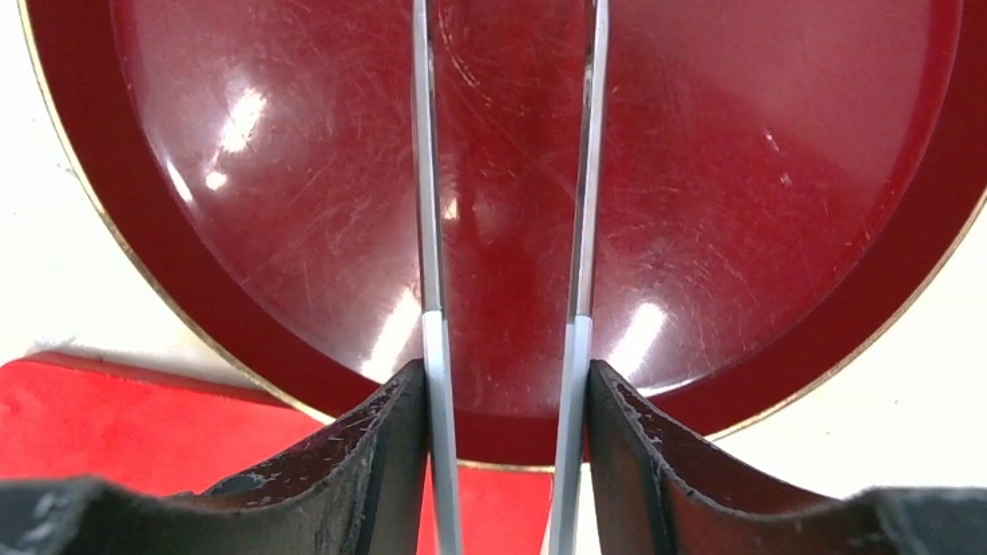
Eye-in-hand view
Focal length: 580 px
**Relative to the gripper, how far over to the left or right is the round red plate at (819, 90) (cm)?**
10.4 cm right, more or less.

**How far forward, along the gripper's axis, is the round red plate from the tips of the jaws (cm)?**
Estimated 9.9 cm.

